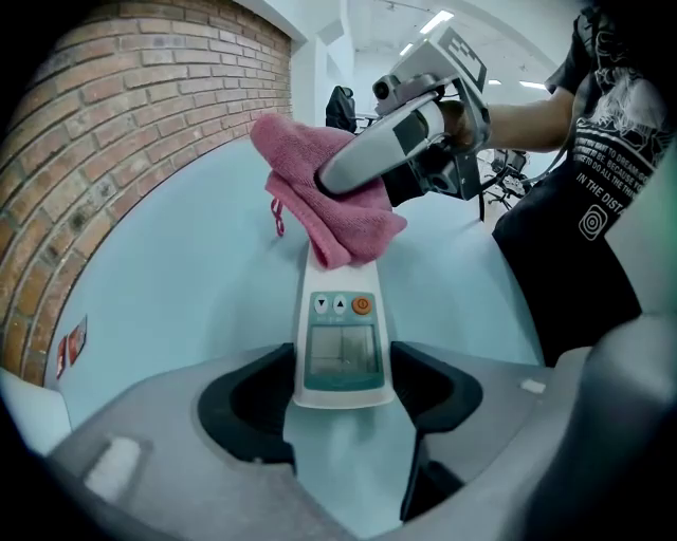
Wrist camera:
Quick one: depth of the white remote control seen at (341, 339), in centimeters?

8.7cm

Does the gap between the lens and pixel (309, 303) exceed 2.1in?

yes

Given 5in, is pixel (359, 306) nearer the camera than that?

yes

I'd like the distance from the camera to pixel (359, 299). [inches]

3.9in

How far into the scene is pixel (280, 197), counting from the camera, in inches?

4.0in

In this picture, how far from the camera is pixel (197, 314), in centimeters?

10.3cm

